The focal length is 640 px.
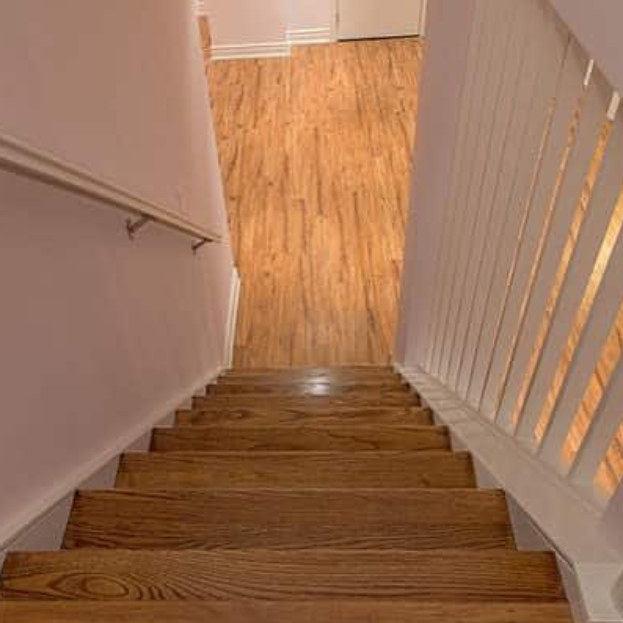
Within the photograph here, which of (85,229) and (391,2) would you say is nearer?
(85,229)

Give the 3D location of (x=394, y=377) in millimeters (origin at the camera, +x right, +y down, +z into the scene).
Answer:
(430, 342, 3315)

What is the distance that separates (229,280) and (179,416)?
5.24 feet

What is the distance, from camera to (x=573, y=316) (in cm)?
125

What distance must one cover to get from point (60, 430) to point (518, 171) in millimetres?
1181

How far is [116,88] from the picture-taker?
5.85 feet

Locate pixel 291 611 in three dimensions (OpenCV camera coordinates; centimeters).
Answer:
(-3, 49, 103)

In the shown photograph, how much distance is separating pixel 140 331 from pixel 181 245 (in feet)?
2.08

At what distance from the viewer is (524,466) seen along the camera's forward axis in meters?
1.51

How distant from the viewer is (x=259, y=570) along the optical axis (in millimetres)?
1145

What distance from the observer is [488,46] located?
1.51 m

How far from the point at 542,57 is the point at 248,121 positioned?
472 centimetres

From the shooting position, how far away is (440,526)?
144cm

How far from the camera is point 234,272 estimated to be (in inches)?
161

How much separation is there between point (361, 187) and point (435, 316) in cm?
258

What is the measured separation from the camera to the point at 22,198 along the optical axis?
124 cm

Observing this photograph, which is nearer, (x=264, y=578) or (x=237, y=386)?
(x=264, y=578)

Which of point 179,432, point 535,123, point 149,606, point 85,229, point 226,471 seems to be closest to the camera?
point 149,606

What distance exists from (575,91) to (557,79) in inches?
2.6

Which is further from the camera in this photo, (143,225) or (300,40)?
(300,40)

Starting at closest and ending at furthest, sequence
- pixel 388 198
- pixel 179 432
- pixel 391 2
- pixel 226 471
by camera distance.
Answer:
pixel 226 471 → pixel 179 432 → pixel 388 198 → pixel 391 2

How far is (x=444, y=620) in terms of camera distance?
40.0 inches

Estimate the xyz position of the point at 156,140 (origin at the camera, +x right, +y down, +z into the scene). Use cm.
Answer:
(-54, -60, 223)
